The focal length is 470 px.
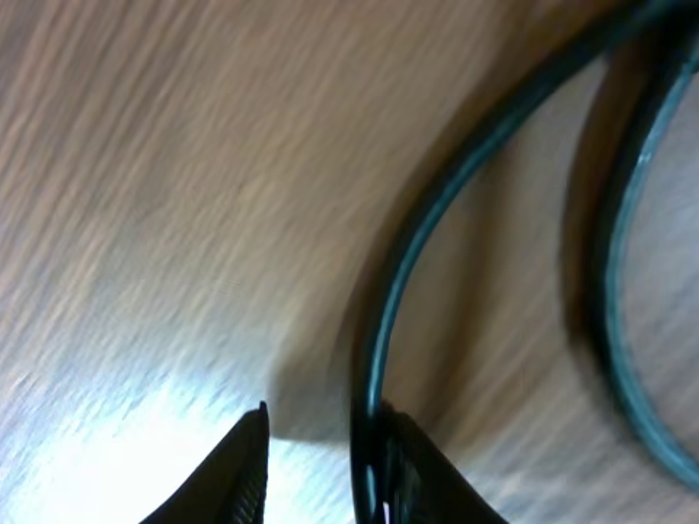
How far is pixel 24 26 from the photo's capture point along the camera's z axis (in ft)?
0.315

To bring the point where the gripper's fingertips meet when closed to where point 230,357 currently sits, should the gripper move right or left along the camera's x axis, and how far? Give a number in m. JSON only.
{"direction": "left", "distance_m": 0.021}

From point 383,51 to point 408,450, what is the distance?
70mm

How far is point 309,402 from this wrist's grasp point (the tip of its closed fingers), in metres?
0.009

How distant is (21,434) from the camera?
0.113 m

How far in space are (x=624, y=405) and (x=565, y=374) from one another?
0.011 m

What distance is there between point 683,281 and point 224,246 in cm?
8.7

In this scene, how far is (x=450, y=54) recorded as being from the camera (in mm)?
86

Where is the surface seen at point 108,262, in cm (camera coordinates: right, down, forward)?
(-5.4, 0.0, 10.2)

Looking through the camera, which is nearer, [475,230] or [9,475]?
[475,230]

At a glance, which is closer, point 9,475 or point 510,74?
point 510,74

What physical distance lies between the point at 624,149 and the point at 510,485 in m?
0.069

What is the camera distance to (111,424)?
10.9cm

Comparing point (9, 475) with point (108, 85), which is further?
point (9, 475)

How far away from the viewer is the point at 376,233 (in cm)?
9.3

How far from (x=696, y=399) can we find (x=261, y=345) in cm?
8.5

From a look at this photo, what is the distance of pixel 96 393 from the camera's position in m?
0.108

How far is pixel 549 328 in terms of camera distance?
3.59 inches

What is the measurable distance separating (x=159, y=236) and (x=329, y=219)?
3.7 centimetres

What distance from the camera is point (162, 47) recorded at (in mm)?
93

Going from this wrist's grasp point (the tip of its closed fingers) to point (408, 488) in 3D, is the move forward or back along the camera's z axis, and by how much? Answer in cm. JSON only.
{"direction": "back", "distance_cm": 2.1}

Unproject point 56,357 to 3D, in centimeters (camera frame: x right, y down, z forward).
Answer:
(-7.0, 2.3, 10.8)

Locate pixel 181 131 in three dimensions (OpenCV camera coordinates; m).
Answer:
(-0.035, -0.027, 0.095)

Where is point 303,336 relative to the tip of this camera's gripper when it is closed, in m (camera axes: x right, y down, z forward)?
(-0.005, -0.019, 0.004)

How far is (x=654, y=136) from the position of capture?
8.2cm
